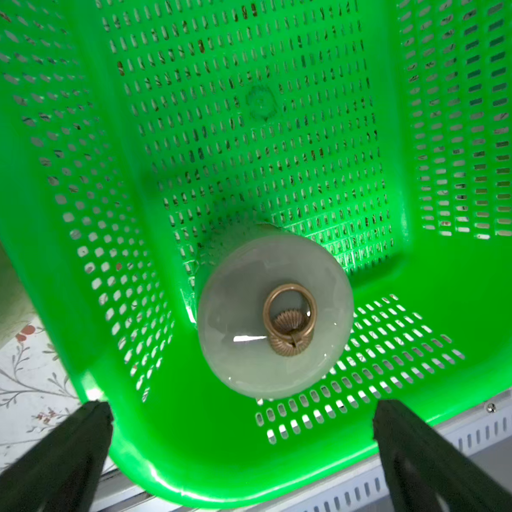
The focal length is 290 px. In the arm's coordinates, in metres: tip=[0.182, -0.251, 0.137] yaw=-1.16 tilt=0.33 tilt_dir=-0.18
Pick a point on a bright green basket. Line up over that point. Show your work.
Bright green basket: at (396, 126)
Going straight down, the gripper lands at: (238, 357)
Error right in the image ~ 0.134 m
Error up in the image ~ 0.113 m
Image right, in the arm's axes = (cos(yaw), sin(yaw)) = (cos(-1.16), sin(-1.16)) = (0.399, -0.917)
Image up, in the arm's axes = (-sin(yaw), cos(yaw)) = (0.917, 0.399)
Move = error right * image right + error up * image up = 0.134 * (0.399, -0.917) + 0.113 * (0.917, 0.399) = (0.157, -0.078) m
Goal = tip + move = (0.182, -0.251) + (0.157, -0.078) = (0.339, -0.329) m
Distance to move = sqrt(0.157**2 + (-0.078)**2) = 0.175 m
Lined up before moving (within 0.02 m)? 0.175 >= 0.02, so no
